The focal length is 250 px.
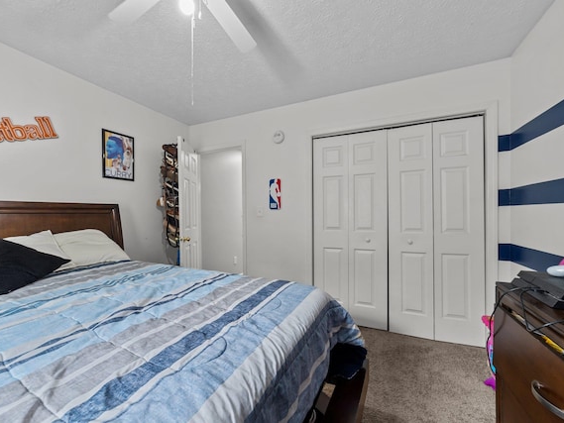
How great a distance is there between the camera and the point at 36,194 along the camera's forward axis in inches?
79.3

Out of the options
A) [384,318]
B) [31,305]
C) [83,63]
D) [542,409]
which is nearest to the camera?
[542,409]

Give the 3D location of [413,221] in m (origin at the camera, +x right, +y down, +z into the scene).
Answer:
(1.27, 0.10, 2.50)

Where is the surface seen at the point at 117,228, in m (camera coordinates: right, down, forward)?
(-1.68, 0.17, 2.51)

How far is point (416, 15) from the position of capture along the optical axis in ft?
5.46

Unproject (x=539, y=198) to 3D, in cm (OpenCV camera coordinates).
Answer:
(169, -9, 174)

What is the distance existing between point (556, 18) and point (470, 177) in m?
1.13

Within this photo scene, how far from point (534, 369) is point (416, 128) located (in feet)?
7.21

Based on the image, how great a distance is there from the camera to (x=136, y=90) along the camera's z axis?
2.56m

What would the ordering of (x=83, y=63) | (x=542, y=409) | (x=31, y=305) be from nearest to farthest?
(x=542, y=409) < (x=31, y=305) < (x=83, y=63)

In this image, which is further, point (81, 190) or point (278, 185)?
point (278, 185)

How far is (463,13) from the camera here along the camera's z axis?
1.66 meters

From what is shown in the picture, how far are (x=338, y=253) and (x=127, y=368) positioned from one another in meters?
2.38

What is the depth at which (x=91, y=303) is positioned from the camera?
3.63ft

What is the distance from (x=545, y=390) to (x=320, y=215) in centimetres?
222

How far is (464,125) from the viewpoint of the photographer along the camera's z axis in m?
2.34

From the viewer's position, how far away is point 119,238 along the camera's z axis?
98.9 inches

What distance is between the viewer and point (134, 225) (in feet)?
9.31

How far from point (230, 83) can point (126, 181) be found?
1.55 m

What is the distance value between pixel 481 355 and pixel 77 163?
394 cm

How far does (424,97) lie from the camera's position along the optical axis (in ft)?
7.96

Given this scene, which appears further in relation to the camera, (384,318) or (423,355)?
(384,318)

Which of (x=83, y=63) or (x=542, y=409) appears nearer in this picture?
(x=542, y=409)
